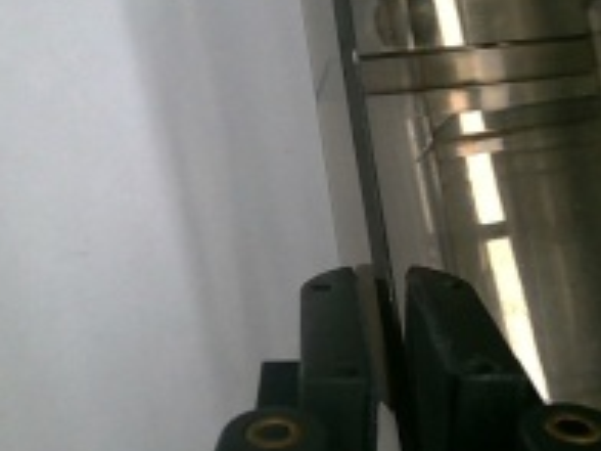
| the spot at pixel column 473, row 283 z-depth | 16 cm. |
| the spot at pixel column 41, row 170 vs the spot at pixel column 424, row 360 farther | The spot at pixel column 41, row 170. |
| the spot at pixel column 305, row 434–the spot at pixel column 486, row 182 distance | 11 cm. |
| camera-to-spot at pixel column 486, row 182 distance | 16 cm. |
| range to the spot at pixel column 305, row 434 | 7 cm. |
